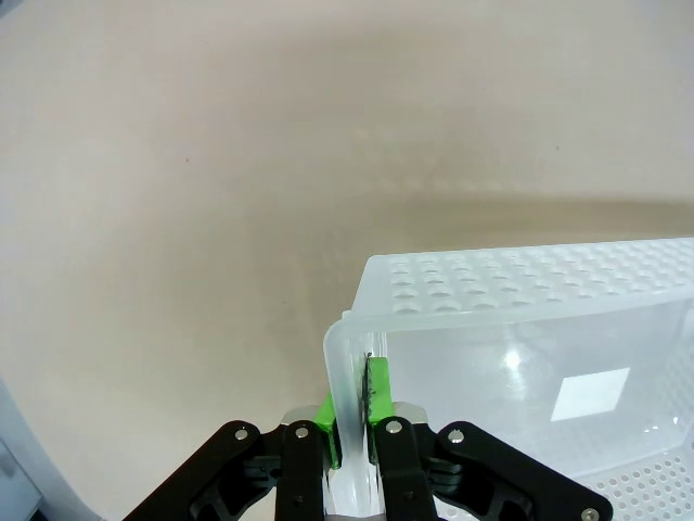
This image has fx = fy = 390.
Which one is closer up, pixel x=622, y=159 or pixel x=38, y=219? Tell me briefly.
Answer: Should be pixel x=622, y=159.
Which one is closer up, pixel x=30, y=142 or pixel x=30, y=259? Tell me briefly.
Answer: Should be pixel x=30, y=142.
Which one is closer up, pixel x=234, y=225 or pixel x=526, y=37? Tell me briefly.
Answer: Should be pixel x=526, y=37.
